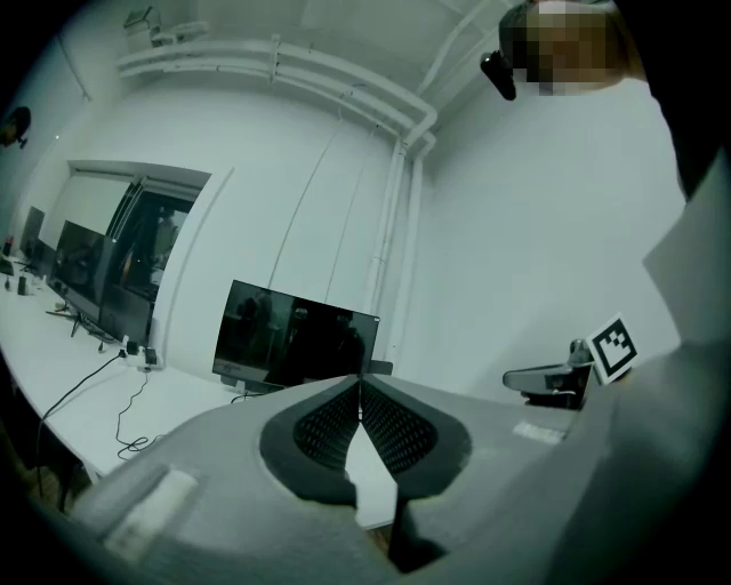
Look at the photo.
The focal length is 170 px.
Pixel (458, 271) appears at a camera distance of 99.1 cm.
Seen from the camera, pixel (264, 355) lies at a depth of 58.0 cm.
The z-distance from the camera to pixel (255, 192) is 82.7 cm.
The straight-line distance between pixel (255, 192) and pixel (501, 215) is 142.1 cm.
The picture puts pixel (463, 369) at a depth of 77.9 cm.
Pixel (501, 215) sits 78.2 cm from the camera.
The camera is separated from pixel (378, 306) by 102.8 cm.
From the look of it, pixel (398, 282) is 110.6 cm from the camera.
